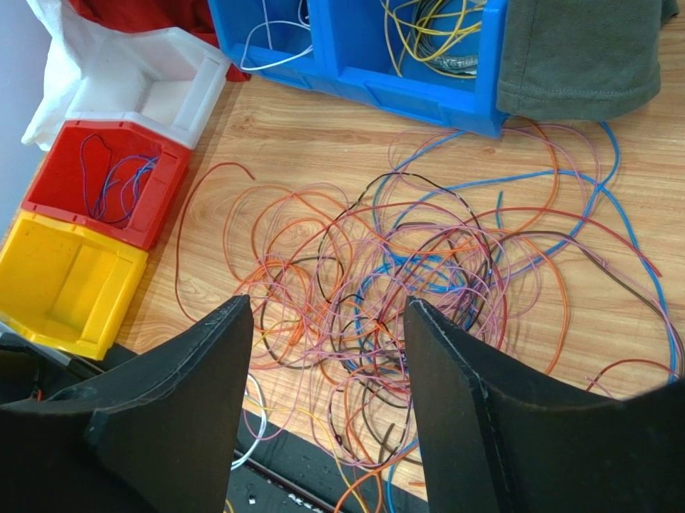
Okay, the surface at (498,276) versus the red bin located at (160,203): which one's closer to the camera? The surface at (498,276)
